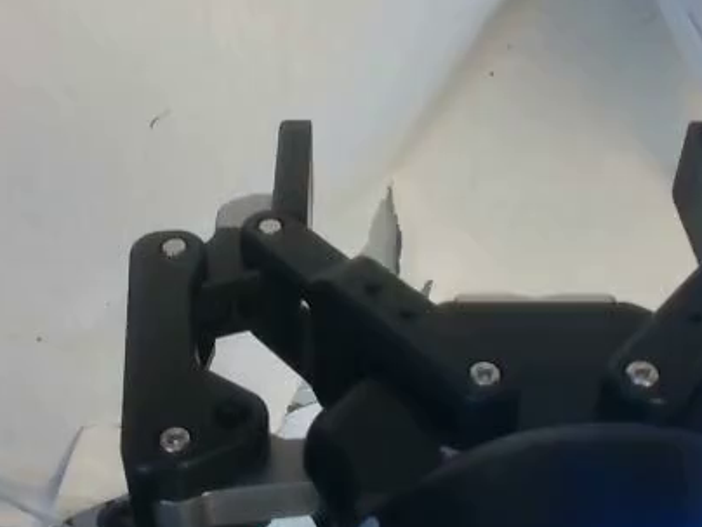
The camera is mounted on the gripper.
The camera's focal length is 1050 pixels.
Q: How far would I have to move to get from the surface at [489, 261] to the surface at [63, 388] in a straight line?
1) 498 millimeters
2) 331 millimeters
3) 220 millimeters
A: 2
Q: Is the gap between the camera and the white cloth seen at [61, 65] smaller than 1500 millimeters?
1) Yes
2) No
A: 1
Q: Judging by depth only, is the surface at [256, 124] nearer to the viewer than the surface at [489, 261]?
1) No
2) Yes
A: 2
Q: What is the depth value of the surface at [523, 94]?
1) 1214 millimeters
2) 2302 millimeters
3) 640 millimeters
A: 3
Q: Which is closer to the camera if you compare the surface at [386, 54] and the surface at [63, 388]?
1) the surface at [386, 54]
2) the surface at [63, 388]
A: 1
